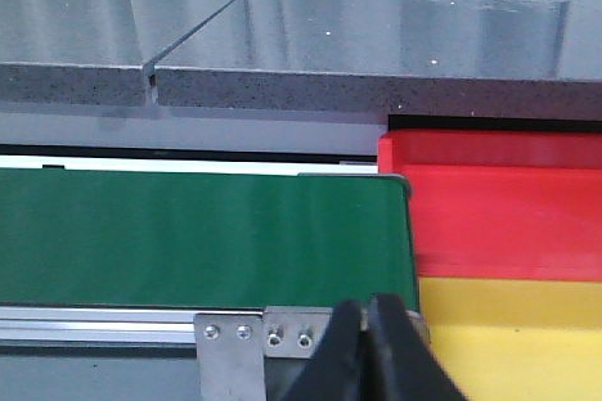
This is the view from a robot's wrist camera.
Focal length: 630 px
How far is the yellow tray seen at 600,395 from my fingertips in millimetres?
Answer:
282 millimeters
